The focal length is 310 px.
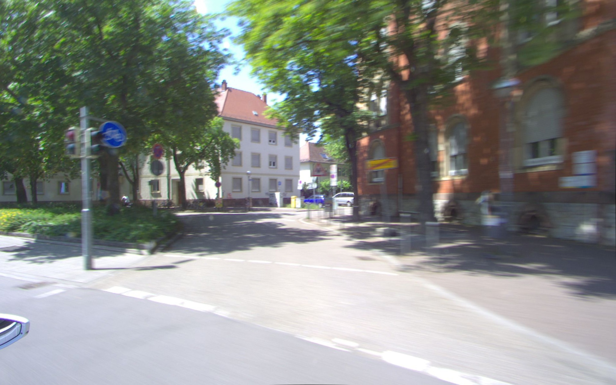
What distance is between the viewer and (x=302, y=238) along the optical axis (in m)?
11.4

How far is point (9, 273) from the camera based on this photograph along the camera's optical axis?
275 inches

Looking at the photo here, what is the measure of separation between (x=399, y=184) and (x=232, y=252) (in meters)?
12.3

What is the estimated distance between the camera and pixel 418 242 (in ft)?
31.0

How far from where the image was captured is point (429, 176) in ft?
34.7

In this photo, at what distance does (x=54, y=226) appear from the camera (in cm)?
1129

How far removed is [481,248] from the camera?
809cm

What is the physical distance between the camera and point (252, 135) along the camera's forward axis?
130ft

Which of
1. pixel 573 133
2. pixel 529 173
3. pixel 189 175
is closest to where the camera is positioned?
pixel 573 133

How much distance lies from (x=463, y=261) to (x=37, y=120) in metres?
15.1

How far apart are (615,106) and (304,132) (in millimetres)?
15004

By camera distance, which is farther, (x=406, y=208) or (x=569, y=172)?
(x=406, y=208)

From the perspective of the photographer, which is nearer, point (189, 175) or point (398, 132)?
point (398, 132)

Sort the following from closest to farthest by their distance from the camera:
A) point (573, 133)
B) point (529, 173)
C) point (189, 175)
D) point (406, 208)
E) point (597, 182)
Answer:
point (597, 182), point (573, 133), point (529, 173), point (406, 208), point (189, 175)

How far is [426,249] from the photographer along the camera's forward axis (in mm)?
8373

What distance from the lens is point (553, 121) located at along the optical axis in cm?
945

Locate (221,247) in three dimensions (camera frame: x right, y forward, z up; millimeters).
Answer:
(-2607, 9489, -1433)

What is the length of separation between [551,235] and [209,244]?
10401mm

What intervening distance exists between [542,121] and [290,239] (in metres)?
8.84

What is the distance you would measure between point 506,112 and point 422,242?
4.07 metres

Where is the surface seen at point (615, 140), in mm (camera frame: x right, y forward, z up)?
(7412, 7606, 1350)

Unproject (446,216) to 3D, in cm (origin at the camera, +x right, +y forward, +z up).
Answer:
(642, 1468, -81)
